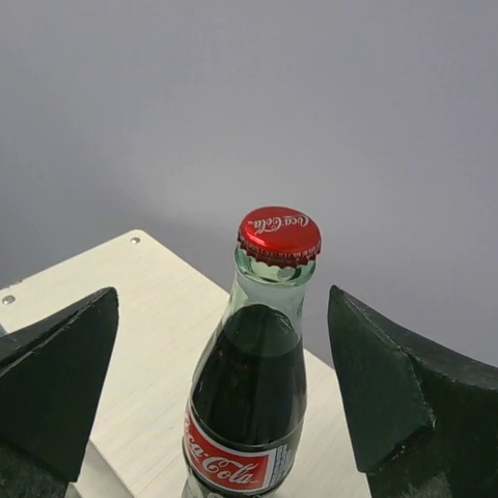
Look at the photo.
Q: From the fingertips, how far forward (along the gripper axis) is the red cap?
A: 0.2 inches
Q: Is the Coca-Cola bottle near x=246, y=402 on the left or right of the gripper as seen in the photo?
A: right
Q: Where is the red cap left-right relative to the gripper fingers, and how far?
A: right: 0.8 inches
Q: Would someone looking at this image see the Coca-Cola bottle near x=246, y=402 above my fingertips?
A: no
